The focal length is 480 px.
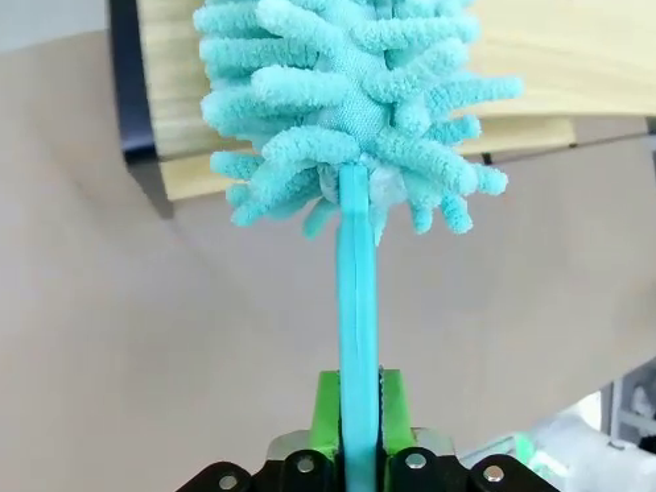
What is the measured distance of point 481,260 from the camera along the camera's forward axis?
1.958ft

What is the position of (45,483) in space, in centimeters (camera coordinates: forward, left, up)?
(43.1, 32.1, -26.9)

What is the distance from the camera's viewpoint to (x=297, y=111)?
12.5 centimetres

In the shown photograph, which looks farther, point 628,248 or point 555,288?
point 628,248

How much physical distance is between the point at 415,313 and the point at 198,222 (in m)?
0.275

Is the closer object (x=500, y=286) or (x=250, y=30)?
(x=250, y=30)

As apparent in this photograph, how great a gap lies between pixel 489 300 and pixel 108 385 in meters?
0.474

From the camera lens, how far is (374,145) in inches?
5.02

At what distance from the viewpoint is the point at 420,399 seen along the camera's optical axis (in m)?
0.572

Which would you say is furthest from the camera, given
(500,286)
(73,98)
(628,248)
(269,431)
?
(628,248)

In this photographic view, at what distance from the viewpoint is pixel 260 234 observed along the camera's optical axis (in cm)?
51.0

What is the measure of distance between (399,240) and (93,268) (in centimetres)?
34.5

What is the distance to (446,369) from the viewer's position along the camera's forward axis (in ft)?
1.912

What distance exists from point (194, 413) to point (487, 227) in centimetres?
42.5

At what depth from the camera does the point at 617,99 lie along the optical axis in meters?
0.232

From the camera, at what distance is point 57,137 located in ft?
1.443

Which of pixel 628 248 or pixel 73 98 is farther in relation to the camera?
pixel 628 248

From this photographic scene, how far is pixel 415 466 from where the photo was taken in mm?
102

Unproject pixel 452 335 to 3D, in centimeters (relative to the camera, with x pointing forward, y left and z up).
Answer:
(58.5, -15.8, -11.2)

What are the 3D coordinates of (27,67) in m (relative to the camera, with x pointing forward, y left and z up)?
(0.425, 0.323, 0.201)

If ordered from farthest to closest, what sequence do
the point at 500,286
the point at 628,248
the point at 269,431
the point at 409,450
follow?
1. the point at 628,248
2. the point at 500,286
3. the point at 269,431
4. the point at 409,450

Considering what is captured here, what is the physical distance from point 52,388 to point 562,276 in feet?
2.236

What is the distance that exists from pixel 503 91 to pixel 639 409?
6.727ft
